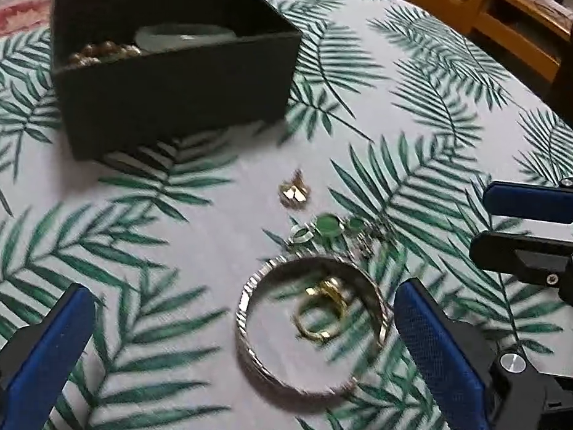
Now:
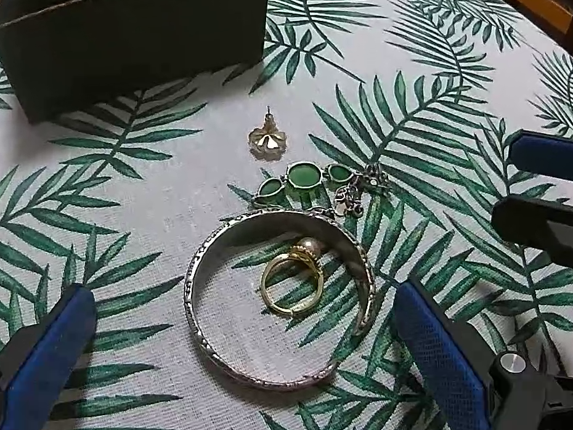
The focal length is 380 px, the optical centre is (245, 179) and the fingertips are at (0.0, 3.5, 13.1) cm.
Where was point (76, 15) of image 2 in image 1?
[132, 68]
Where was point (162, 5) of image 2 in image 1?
[207, 68]
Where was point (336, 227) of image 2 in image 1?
[355, 267]
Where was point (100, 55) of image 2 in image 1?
[149, 106]
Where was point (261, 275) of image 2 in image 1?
[294, 306]
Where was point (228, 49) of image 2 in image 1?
[258, 107]
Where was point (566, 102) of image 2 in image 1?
[546, 157]
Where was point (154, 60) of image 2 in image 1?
[196, 115]
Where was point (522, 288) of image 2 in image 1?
[503, 318]
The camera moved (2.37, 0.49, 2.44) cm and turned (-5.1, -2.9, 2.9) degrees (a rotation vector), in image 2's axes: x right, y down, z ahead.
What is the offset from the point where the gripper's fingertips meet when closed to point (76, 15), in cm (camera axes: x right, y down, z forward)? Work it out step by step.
In image 1: (132, 68)
Lens distortion: too large to triangulate
Depth by eye ≈ 13.2 cm
Right of the camera ≈ -6.8 cm
Down from the camera ≈ -6.6 cm
From the fingertips = (right, down, depth) - fingertips = (-6.8, -6.6, 13.2) - (0.0, 3.5, 13.1) = (-6.8, -10.1, 0.1) cm
Is that point where the fingertips would close? no
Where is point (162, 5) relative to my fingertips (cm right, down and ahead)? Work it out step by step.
In image 1: (207, 68)
Lens distortion: too large to triangulate
Depth by eye ≈ 14.8 cm
Right of the camera ≈ -3.6 cm
Down from the camera ≈ -7.4 cm
From the fingertips = (right, down, depth) - fingertips = (-3.6, -7.4, 14.8) - (0.0, 3.5, 13.1) = (-3.6, -10.9, 1.7) cm
Is that point where the fingertips would close? no
